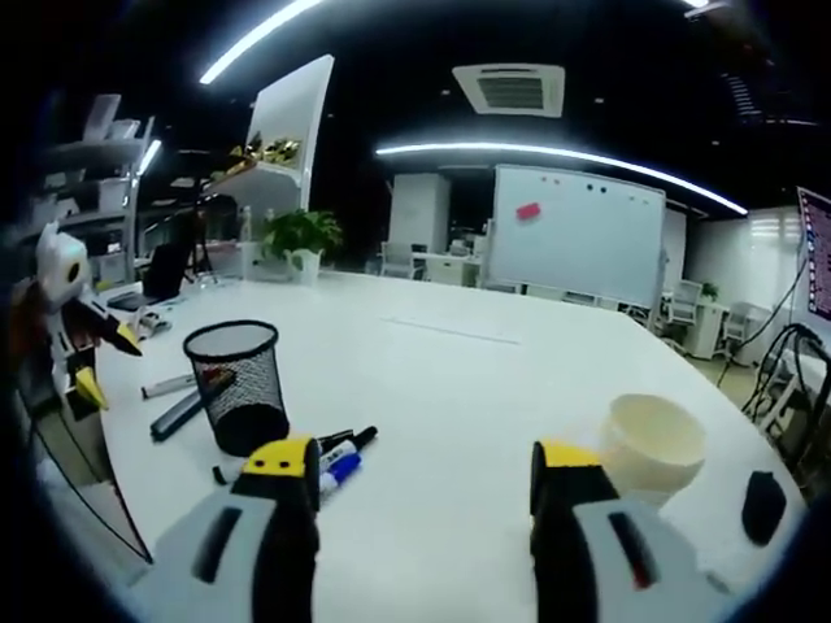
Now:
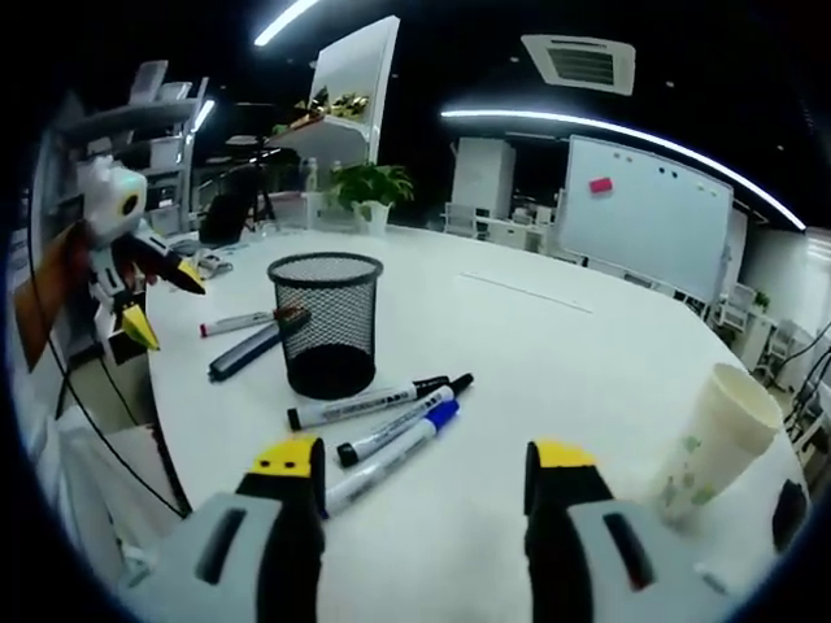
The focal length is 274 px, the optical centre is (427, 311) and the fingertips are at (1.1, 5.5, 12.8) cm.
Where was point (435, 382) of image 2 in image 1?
[340, 436]
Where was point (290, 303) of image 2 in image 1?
[210, 368]
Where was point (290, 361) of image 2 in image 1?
[215, 422]
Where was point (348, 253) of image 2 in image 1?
[254, 321]
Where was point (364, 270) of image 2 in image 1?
[265, 338]
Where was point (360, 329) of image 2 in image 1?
[269, 390]
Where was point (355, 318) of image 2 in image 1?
[257, 383]
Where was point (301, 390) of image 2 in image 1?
[226, 448]
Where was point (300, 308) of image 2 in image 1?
[225, 370]
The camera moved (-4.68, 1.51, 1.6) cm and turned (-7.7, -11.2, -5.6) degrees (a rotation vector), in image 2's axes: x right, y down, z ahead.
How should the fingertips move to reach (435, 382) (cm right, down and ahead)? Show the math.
In image 1: (340, 436)
Lens distortion: too large to triangulate
Depth ≈ 21.9 cm
Right of the camera = (x - centre x) × depth / focal length = (435 - 427) × 21.9 / 274 = 0.6 cm
Down from the camera = (y - centre y) × depth / focal length = (382 - 311) × 21.9 / 274 = 5.7 cm
Offset = (right, down, depth) - fingertips = (0.6, 5.7, 21.9) - (1.1, 5.5, 12.8) = (-0.5, 0.2, 9.1) cm
Between the fingers? no
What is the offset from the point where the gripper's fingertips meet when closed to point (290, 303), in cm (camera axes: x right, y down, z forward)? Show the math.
In image 1: (210, 368)
Lens distortion: too large to triangulate
Depth ≈ 16.7 cm
Right of the camera ≈ -9.2 cm
Down from the camera ≈ -0.6 cm
Offset = (right, down, depth) - fingertips = (-9.2, -0.6, 16.7) - (1.1, 5.5, 12.8) = (-10.3, -6.1, 3.9) cm
Between the fingers? no
